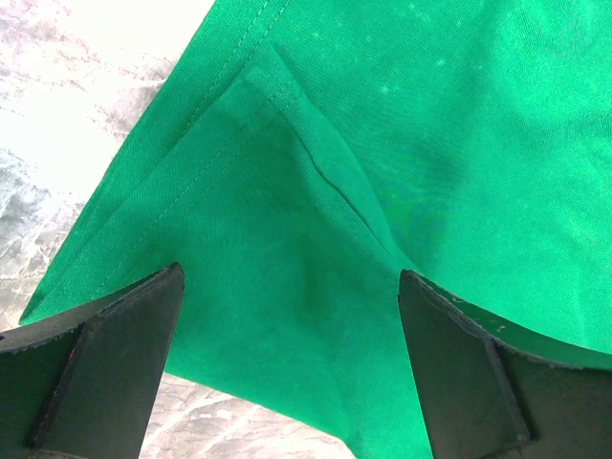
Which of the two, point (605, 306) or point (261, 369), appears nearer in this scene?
point (261, 369)

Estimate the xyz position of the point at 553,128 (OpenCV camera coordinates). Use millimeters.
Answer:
(124, -52, 185)

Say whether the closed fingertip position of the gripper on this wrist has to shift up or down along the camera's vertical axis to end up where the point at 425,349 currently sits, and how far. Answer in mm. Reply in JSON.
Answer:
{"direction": "down", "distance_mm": 19}

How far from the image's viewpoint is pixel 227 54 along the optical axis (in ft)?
0.443

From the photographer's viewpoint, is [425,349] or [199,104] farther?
[199,104]

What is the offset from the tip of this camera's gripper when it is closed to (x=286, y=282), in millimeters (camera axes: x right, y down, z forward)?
(-3, 7, 30)

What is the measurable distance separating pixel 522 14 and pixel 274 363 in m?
0.198

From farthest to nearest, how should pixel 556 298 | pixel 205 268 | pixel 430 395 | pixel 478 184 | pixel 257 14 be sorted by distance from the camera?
pixel 556 298, pixel 478 184, pixel 205 268, pixel 257 14, pixel 430 395

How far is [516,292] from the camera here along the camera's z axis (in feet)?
0.728

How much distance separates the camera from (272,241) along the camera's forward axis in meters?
0.169

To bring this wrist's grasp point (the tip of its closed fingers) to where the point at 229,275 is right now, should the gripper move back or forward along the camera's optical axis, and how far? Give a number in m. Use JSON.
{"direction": "forward", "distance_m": 0.020}

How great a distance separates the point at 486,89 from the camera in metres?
0.167

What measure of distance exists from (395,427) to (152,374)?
0.570 feet

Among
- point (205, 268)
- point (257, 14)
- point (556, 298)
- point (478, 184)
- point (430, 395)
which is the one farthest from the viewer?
point (556, 298)

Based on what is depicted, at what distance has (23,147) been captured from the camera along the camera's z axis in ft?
0.430

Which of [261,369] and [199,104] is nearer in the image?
[199,104]

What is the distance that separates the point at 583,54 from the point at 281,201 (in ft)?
0.513

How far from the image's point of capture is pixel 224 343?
18.2cm

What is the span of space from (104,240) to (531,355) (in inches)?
5.72

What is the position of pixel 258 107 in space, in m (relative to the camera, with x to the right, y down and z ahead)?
(-0.017, -0.047, 0.140)

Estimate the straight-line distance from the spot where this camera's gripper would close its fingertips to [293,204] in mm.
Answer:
33

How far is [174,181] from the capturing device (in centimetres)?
14.5

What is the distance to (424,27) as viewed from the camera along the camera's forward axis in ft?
0.492

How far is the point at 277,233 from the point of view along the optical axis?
0.551ft

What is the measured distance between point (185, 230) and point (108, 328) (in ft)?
0.215

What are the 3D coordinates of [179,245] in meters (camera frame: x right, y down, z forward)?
(-0.052, 0.006, 0.155)

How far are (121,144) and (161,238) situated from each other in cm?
3.9
